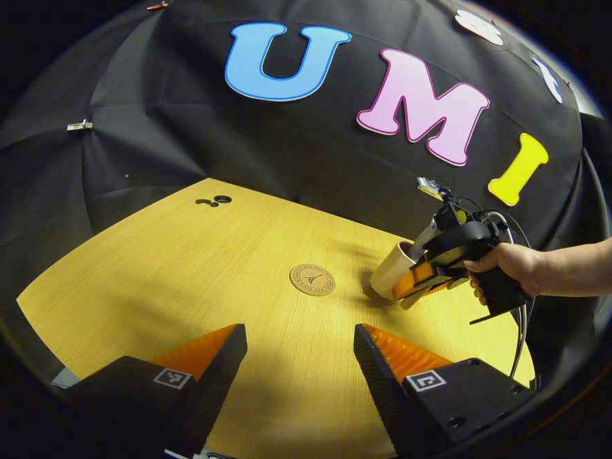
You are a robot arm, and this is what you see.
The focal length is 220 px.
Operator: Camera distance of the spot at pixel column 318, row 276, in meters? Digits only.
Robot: 0.422
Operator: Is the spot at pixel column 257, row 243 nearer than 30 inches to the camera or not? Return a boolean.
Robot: true
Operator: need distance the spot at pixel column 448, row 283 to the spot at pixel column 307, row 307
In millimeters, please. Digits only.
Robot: 240
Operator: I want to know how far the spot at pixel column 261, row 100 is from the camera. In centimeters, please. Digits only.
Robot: 53.4
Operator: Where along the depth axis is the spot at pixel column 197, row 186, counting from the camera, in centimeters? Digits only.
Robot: 64.4
